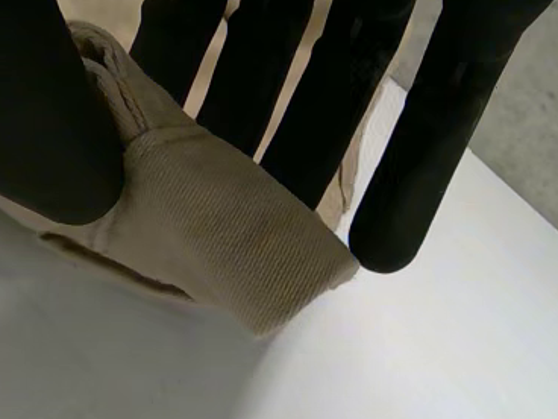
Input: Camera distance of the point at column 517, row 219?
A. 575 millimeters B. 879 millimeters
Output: A
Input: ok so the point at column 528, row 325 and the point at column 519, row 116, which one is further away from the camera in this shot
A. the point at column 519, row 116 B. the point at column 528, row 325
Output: A
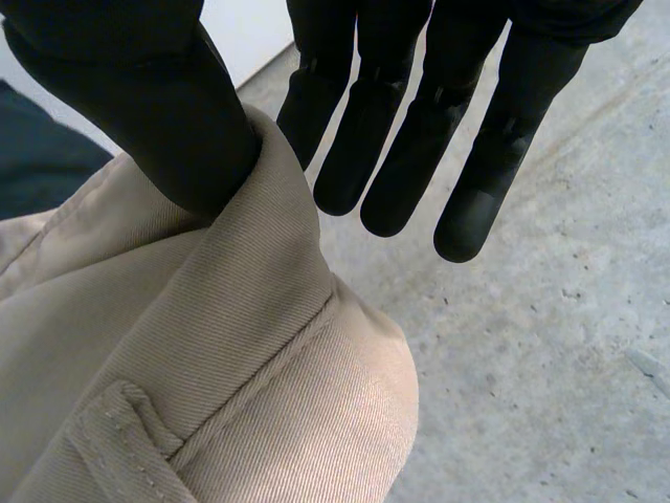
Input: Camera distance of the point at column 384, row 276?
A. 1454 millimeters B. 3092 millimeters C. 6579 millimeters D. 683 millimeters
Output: D
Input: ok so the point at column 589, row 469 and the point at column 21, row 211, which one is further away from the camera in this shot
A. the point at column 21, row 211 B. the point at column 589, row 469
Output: B
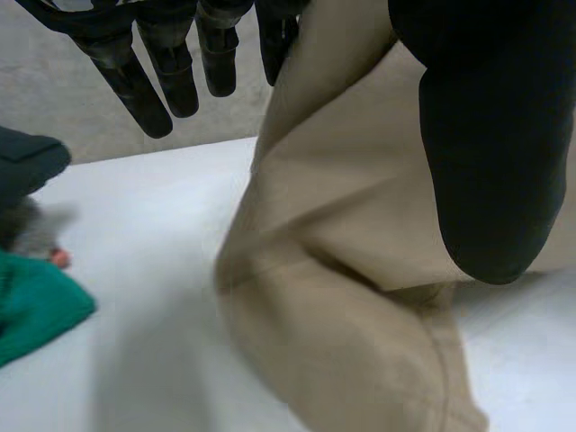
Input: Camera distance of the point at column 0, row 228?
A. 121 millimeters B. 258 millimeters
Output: B
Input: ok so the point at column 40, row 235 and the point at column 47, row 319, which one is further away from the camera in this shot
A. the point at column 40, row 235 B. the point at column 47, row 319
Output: A
